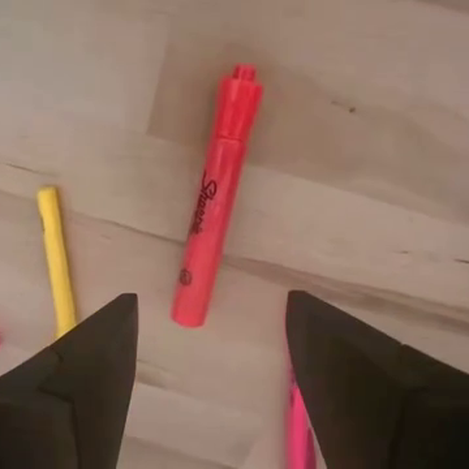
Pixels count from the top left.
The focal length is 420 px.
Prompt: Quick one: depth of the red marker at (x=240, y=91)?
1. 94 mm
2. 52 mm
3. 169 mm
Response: 3. 169 mm

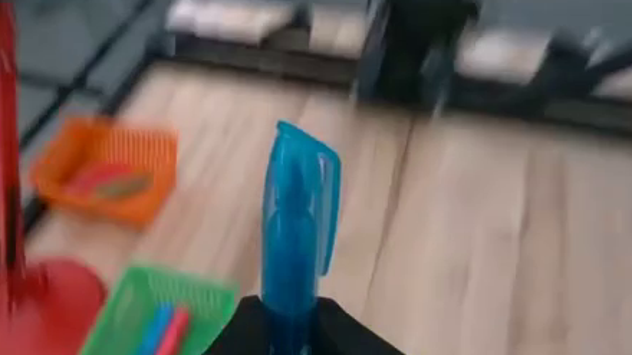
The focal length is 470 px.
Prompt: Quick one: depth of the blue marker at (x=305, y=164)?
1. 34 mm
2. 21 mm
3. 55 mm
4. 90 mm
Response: 4. 90 mm

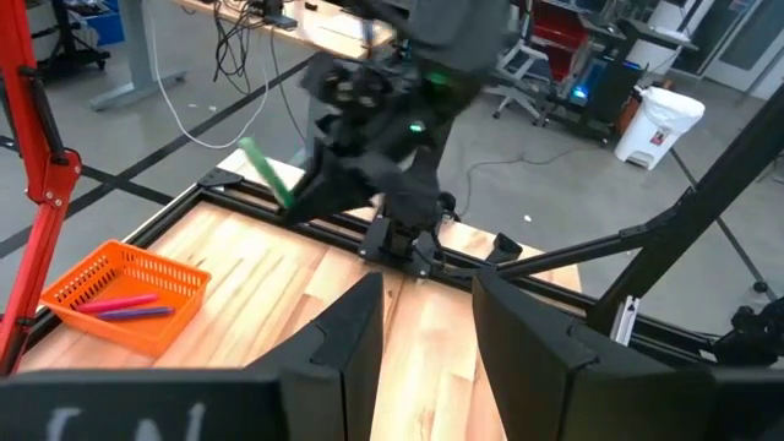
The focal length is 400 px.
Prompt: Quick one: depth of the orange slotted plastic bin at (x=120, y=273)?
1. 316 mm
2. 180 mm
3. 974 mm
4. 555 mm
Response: 4. 555 mm

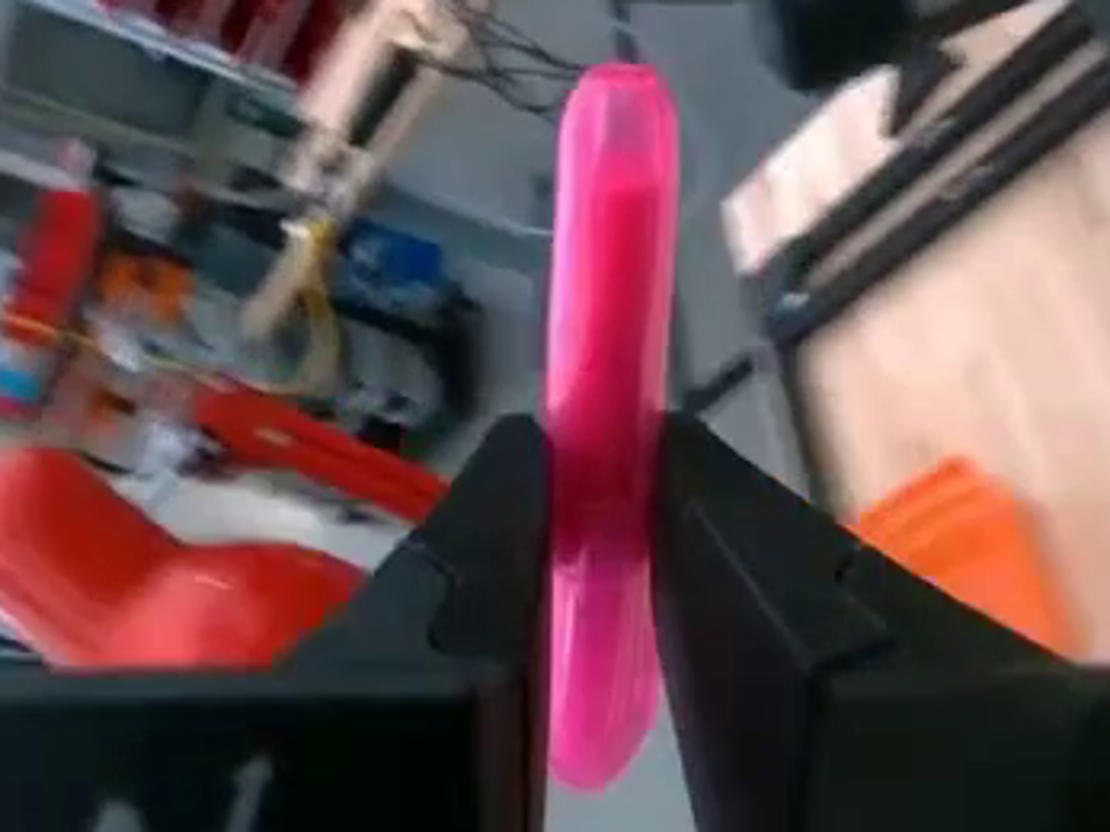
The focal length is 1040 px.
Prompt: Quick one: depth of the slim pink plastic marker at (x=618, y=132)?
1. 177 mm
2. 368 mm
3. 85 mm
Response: 3. 85 mm

